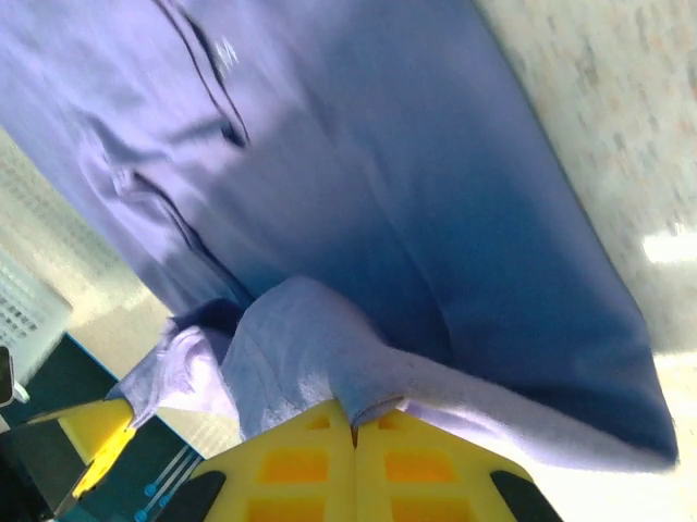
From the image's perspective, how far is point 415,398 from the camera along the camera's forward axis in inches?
3.51

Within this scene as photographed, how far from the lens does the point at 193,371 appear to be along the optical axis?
26.1 cm

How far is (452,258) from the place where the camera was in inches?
6.77

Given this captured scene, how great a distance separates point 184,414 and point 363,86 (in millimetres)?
639

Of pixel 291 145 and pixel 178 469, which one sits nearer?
pixel 291 145

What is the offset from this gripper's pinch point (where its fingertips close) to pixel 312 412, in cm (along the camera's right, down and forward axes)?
(-0.9, -0.6, -1.0)

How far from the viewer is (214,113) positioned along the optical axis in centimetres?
19.0

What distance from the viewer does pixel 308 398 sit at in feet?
0.38

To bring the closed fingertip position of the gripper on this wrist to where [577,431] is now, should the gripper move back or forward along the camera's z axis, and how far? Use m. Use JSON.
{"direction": "forward", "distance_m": 0.041}

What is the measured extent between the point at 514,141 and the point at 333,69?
0.07 meters

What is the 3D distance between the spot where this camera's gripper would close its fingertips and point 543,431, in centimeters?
6.3

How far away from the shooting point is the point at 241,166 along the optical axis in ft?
0.67

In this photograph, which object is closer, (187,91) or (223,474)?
(223,474)

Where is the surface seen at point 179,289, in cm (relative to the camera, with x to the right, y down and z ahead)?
(-13.2, 1.9, 32.7)

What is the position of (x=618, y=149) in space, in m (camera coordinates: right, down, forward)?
(0.076, -0.033, 0.120)

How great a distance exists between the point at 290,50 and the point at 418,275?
104 millimetres

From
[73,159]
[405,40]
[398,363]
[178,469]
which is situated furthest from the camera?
[178,469]

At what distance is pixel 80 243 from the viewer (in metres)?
0.39

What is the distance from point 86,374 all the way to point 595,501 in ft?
2.63

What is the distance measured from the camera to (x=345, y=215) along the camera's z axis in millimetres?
189

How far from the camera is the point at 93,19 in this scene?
7.39 inches

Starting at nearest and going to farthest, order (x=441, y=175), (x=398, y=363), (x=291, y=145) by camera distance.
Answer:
(x=398, y=363) → (x=441, y=175) → (x=291, y=145)

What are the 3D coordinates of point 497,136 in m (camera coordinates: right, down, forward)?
(0.046, -0.041, 0.134)

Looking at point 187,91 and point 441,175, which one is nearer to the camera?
point 441,175

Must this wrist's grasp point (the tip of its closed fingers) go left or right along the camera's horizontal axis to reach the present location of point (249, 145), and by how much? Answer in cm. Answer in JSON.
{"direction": "left", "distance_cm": 4.7}

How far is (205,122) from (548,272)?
0.16 metres

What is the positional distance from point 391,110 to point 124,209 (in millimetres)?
203
